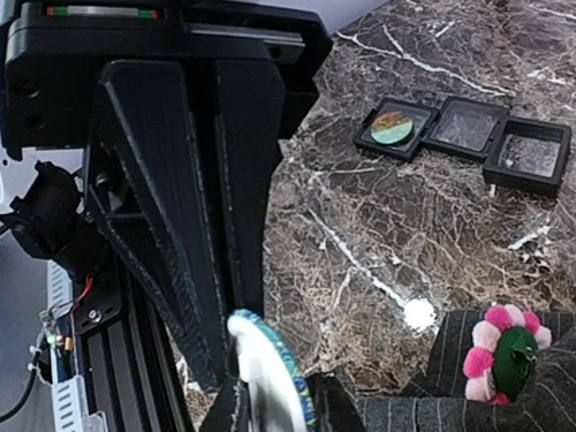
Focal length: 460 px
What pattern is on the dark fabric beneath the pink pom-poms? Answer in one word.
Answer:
Stripes
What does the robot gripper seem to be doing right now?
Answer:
Gripping a white and blue object
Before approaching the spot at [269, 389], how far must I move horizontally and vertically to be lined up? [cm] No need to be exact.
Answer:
left: 0 / up: 1
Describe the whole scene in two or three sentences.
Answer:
A black robotic gripper reaches down over a dark brown marbled surface with white veins, with a white object with a patterned blue edge at its fingertips. Nearby are small black square frames or cases, one of them holding a round multicoloured piece. At the lower right, a dark green item ringed with pink pom-poms rests on dark fabric.
